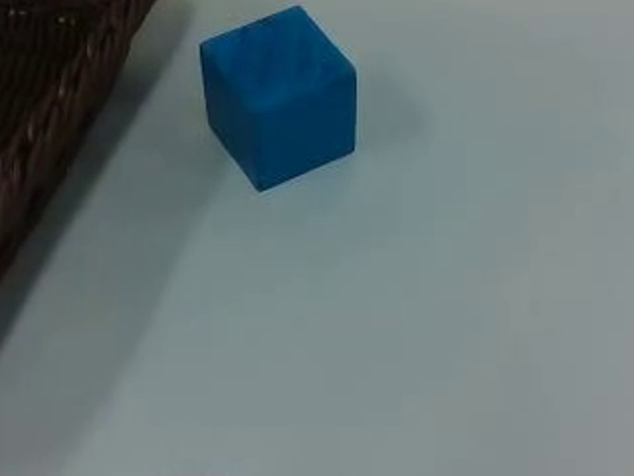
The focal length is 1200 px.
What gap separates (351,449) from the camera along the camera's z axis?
1.407 feet

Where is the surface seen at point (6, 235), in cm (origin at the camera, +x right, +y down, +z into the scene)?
(-11.3, -0.1, 43.8)

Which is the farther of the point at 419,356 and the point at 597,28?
the point at 597,28

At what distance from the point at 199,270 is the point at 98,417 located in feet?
0.248

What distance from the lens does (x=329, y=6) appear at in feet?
1.931

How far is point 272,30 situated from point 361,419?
0.169m

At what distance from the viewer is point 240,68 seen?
19.20 inches

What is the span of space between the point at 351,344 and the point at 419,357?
1.02 inches

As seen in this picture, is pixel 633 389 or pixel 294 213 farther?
pixel 294 213

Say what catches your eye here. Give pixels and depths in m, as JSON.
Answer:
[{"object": "large blue cube", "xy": [278, 96], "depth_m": 0.477}]

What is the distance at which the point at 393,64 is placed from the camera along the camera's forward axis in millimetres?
561

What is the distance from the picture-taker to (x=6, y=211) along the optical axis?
419 millimetres

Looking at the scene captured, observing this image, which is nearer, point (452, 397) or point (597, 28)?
point (452, 397)

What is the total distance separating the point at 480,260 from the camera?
19.10 inches

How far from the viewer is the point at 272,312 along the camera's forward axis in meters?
0.469

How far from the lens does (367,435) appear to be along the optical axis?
43.3cm

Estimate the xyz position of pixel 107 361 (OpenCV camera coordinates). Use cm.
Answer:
(-7.9, 4.7, 45.4)

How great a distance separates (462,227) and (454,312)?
0.044 meters
